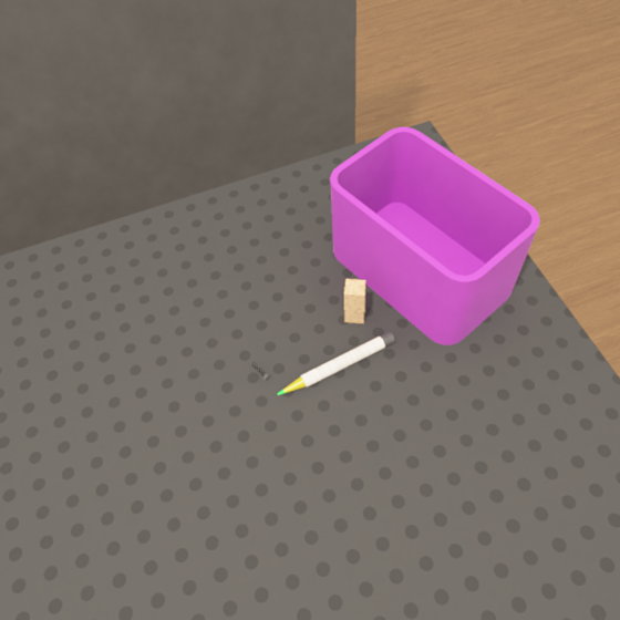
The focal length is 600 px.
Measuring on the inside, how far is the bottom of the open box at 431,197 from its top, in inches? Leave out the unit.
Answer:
4.2
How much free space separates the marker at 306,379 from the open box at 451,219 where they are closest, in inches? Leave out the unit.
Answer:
1.1
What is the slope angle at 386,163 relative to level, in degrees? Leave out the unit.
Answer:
90
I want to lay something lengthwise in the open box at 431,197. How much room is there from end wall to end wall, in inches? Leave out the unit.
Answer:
6.8
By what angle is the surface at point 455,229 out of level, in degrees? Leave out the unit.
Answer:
90
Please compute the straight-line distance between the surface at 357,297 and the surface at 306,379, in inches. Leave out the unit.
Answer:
3.7
